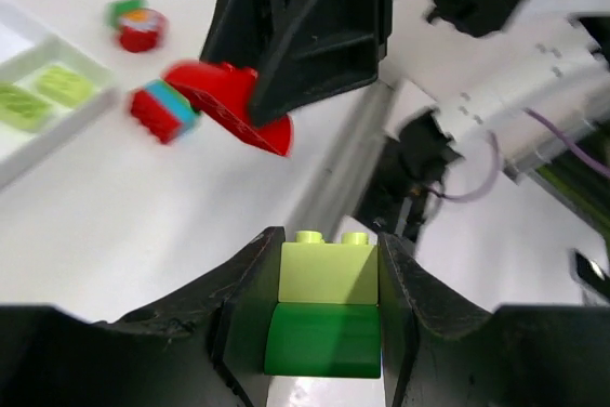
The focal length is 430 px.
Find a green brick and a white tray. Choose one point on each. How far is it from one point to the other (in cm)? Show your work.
Green brick: pixel (314, 340), depth ≈ 11.9 cm
White tray: pixel (29, 48), depth ≈ 46.8 cm
Gap across the image ≈ 39.9 cm
Depth gap = 46.8 − 11.9 = 34.9 cm
Total distance = √(gap across the image² + depth gap²) = √(39.9² + 34.9²) = 53.0 cm
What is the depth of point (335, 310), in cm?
12.6
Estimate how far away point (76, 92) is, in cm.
45.4
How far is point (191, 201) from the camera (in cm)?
48.6
